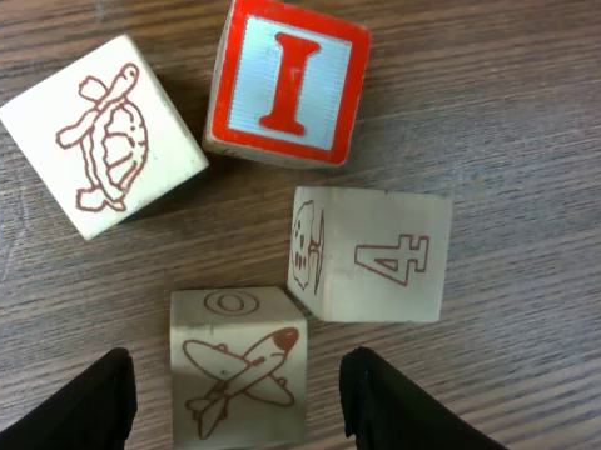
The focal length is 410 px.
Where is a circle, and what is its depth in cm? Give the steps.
Location: (228, 304)
Edges: (204, 303), (259, 303)
Size in the image = 259 − 204 = 55 px
Actual size ≈ 1.4 cm
Depth = focal length × actual size ÷ size in the image = 410 × 1.4 ÷ 55 = 10.4 cm
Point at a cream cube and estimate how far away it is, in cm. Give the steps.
Location: (371, 235)
Edges: (362, 321), (374, 190)
Size in the image = √((374 − 362)² + (321 − 190)²) = 132 px
Actual size ≈ 2.9 cm
Depth = focal length × actual size ÷ size in the image = 410 × 2.9 ÷ 132 = 9.0 cm
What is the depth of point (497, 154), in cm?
12.6
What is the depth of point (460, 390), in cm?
13.4
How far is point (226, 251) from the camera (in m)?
0.116
